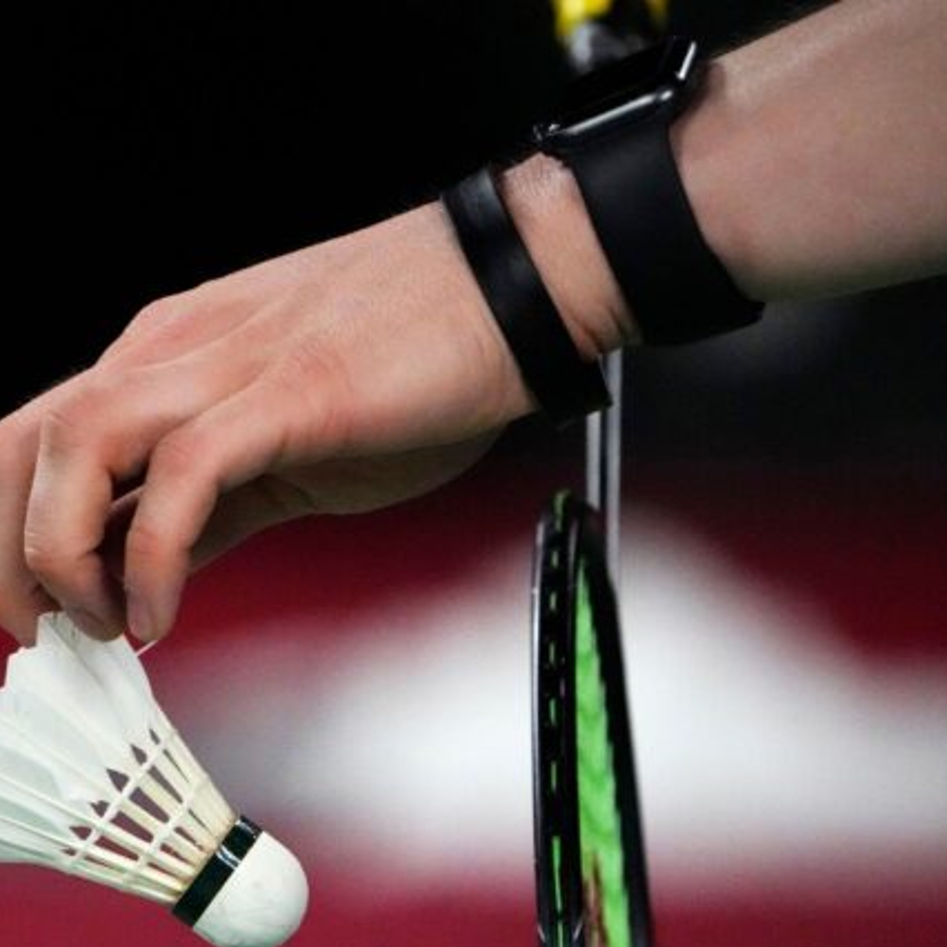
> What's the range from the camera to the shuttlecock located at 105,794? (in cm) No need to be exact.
73 centimeters
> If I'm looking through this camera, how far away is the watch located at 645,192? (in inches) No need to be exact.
26 inches
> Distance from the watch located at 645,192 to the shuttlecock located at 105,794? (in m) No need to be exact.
0.18 meters
